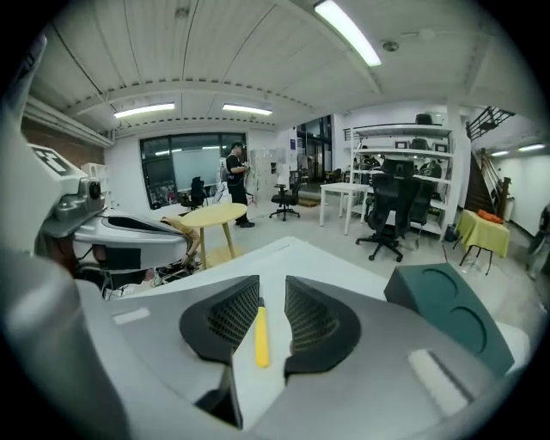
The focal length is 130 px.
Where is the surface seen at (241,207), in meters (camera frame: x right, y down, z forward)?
(-0.301, -0.075, 1.188)

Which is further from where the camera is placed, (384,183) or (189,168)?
(189,168)

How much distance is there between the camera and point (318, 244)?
1.832m

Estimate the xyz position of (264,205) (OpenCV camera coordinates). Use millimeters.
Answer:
(-273, -295, 3877)

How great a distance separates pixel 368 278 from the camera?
0.242m

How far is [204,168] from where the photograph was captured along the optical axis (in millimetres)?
4053

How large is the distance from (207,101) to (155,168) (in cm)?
267.4

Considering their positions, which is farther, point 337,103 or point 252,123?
point 252,123

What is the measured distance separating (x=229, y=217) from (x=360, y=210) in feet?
9.022

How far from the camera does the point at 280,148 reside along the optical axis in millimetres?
4726

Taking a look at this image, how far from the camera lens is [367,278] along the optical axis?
24.6cm

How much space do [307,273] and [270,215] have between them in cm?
273.7

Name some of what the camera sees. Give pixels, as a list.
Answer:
- screwdriver (259,338)

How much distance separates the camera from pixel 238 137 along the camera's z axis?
4382mm

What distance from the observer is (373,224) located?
1.277m

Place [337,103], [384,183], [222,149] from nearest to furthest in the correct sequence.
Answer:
[384,183] < [337,103] < [222,149]

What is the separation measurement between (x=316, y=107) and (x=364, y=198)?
299.7 centimetres

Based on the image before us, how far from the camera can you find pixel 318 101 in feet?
8.901
